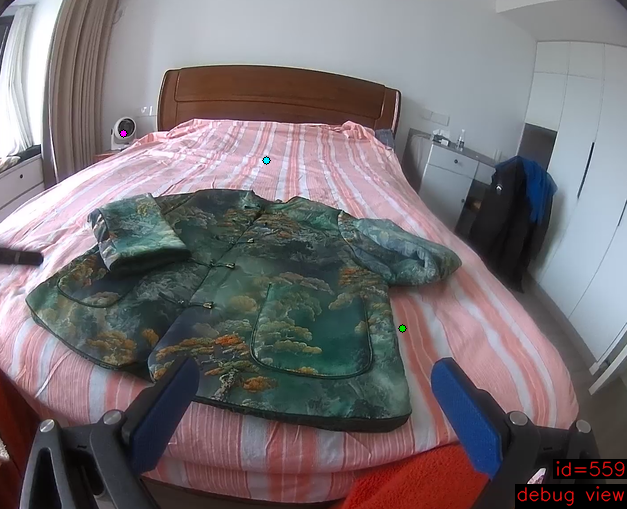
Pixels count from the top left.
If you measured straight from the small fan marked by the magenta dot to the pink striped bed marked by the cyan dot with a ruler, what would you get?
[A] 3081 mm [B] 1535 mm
[B]
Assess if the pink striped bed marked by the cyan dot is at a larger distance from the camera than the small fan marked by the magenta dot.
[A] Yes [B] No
[B]
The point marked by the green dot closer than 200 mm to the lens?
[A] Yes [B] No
[B]
